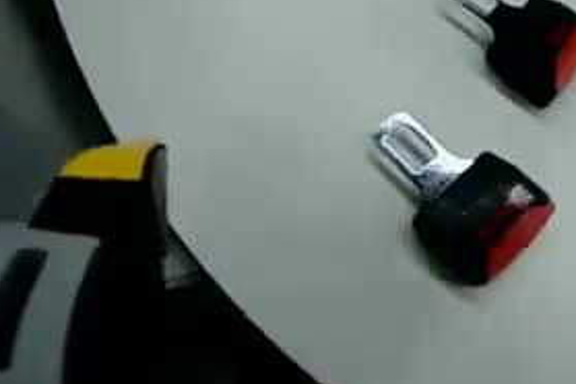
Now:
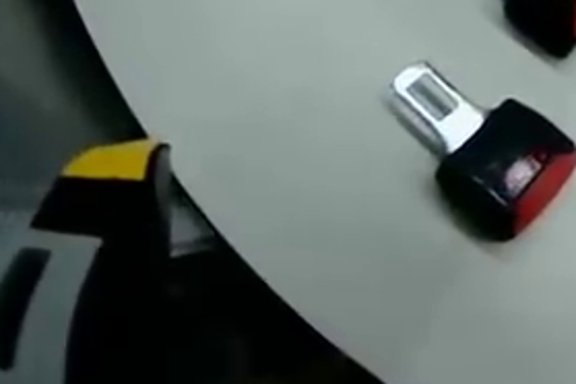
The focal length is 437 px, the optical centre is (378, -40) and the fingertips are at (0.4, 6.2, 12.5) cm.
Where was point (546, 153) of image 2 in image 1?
[520, 204]
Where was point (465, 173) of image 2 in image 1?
[441, 221]
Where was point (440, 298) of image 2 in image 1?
[415, 341]
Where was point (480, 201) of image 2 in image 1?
[455, 247]
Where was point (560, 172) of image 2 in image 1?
[534, 222]
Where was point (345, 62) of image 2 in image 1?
[331, 105]
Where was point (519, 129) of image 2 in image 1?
[495, 180]
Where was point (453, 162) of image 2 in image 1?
[430, 210]
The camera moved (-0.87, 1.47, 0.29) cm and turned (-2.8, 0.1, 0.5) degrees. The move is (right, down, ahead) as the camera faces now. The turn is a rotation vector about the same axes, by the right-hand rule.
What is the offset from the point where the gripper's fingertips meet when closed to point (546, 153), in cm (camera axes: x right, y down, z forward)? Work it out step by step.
Match in image 1: (520, 204)
Lens distortion: significant, but it mostly cancels in the depth
Corrected for the turn = (520, 204) rotated by (2.8, -0.1, -0.5) degrees = (518, 175)
Disparity in x = 518 − 546 = -28 px
Pixels from centre = 518 − 378 = 140 px
Depth = (focal length × move right − pixels from centre × move ahead) / disparity = (437 × (-0.87) − 140 × 0.29) / (-28) = (-380.19 − 40.6) / (-28) = -420.79 / (-28) = 15.0 cm
Right of the camera ≈ 6.5 cm
Down from the camera ≈ 7.6 cm
From the fingertips = (right, down, depth) − fingertips = (6.5, 7.6, 15.0) − (0.4, 6.2, 12.5) = (6.1, 1.4, 2.5) cm
If I closed now, would that point be between the fingertips? no
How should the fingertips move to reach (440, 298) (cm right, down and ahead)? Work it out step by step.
Match in image 1: (415, 341)
Lens distortion: too large to triangulate
Depth ≈ 13.8 cm
Right of the camera ≈ 2.5 cm
Down from the camera ≈ 13.8 cm
From the fingertips = (right, down, depth) − fingertips = (2.5, 13.8, 13.8) − (0.4, 6.2, 12.5) = (2.1, 7.6, 1.3) cm
If I closed now, would that point be between the fingertips? no
